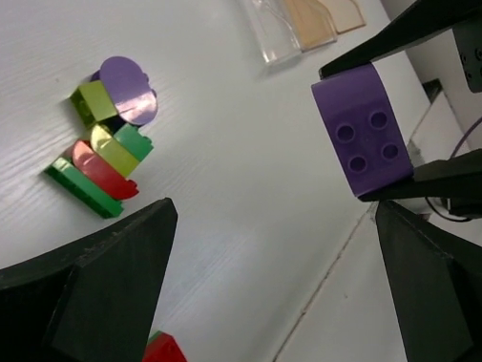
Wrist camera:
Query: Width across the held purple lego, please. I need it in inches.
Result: 1.2 in.
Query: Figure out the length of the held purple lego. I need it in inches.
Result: 2.3 in.
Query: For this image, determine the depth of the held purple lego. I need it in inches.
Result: 6.8 in.
